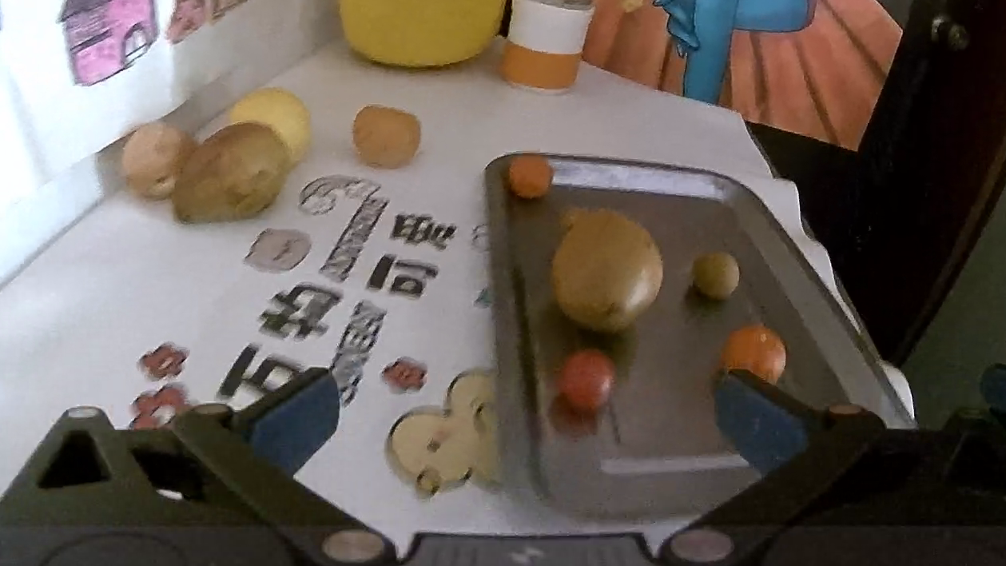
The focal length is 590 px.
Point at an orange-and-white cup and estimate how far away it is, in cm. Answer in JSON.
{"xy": [547, 44], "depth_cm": 56.1}
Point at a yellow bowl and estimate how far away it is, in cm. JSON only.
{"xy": [419, 24], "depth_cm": 52.4}
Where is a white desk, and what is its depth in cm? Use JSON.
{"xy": [84, 284], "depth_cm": 24.0}
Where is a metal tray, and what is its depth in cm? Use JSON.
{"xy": [683, 444], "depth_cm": 24.0}
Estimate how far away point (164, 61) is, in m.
0.318
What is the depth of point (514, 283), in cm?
30.1
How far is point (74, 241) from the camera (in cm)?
26.4
